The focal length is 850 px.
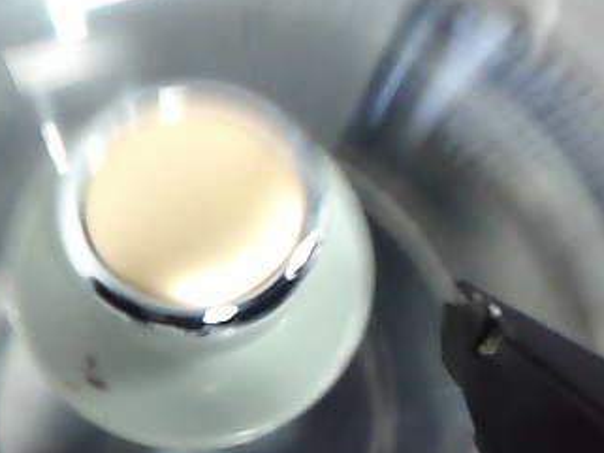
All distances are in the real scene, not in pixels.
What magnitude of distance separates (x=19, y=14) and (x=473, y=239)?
0.150 meters

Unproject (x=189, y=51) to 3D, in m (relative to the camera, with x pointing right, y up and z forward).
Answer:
(-0.033, 0.052, 0.248)

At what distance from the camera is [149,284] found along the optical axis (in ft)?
0.477

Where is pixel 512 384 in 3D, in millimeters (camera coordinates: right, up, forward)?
(27, -20, 118)

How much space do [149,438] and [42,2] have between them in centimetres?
12.9

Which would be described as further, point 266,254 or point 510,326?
point 266,254

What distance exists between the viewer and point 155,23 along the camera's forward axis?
24.2cm

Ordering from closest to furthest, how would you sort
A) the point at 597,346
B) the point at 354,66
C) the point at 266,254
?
1. the point at 266,254
2. the point at 597,346
3. the point at 354,66

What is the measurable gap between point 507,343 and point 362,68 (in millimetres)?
148

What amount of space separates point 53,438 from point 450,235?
14.6cm

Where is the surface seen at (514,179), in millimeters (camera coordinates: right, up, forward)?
(59, 14, 247)

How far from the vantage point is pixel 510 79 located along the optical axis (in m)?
0.241

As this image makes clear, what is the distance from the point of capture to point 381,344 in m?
0.303

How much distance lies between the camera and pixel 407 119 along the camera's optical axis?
25.9 cm

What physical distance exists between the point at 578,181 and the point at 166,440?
13.3 centimetres

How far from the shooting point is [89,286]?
0.148 m

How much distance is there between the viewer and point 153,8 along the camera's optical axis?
9.45 inches

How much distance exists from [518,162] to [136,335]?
0.433 feet

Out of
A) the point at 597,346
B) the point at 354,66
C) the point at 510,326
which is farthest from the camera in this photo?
the point at 354,66

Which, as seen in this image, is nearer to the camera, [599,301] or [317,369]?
[317,369]

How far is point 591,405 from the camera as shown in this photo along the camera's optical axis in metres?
0.101

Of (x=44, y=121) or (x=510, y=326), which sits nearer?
(x=510, y=326)

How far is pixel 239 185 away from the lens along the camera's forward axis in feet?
0.503
